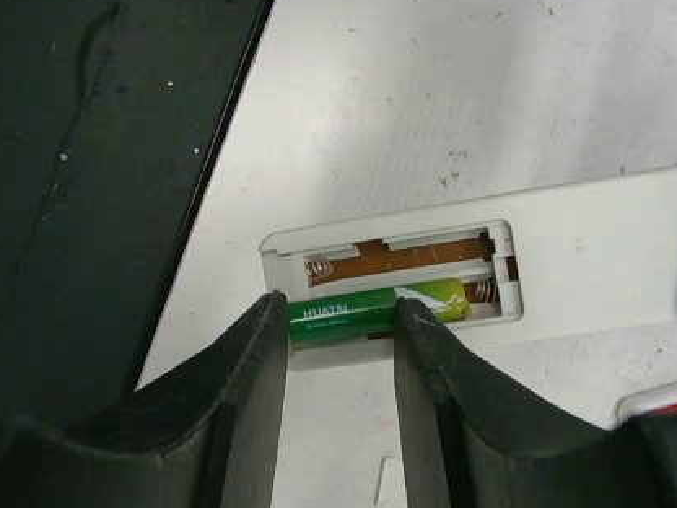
If the white remote control located at x=599, y=251 slid steadily leftward across the picture while the green battery located at x=370, y=315 stayed put, would their side-to-side gap shrink at first?
yes
For someone facing the lens head-on, which arm, left or right, would have to reach across their body to touch the white remote control located at x=599, y=251?
right
